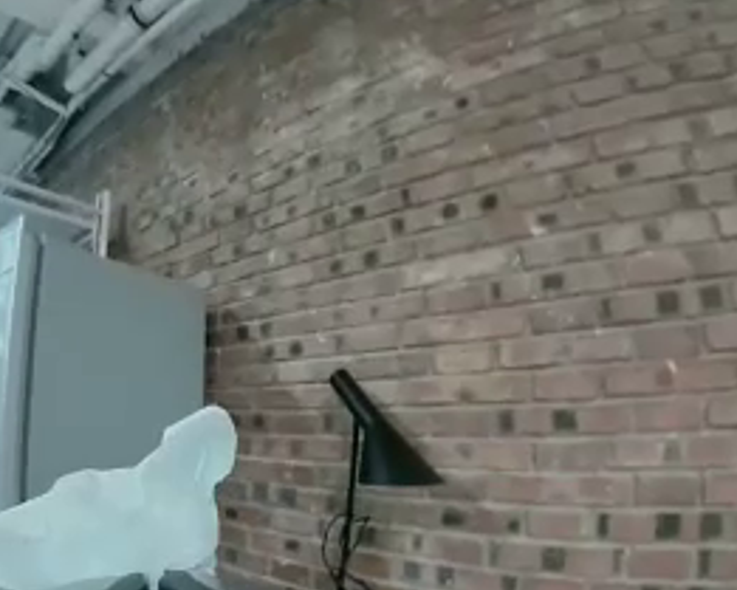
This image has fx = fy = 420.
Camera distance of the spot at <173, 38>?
Roughly 1430mm from the viewpoint.

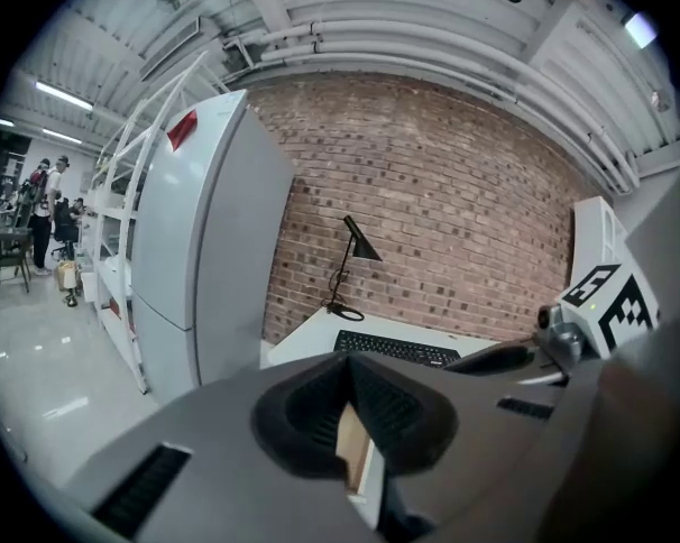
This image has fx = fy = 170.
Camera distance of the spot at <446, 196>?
Roughly 824mm from the viewpoint.

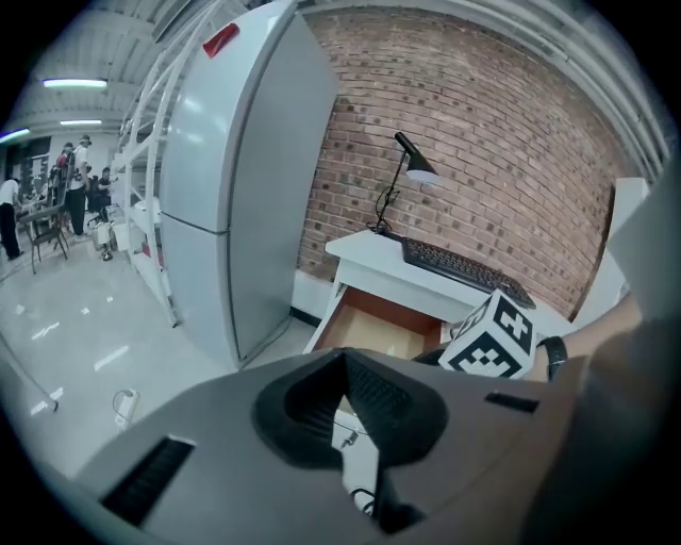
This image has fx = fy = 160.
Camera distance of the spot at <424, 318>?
Roughly 428mm from the viewpoint.

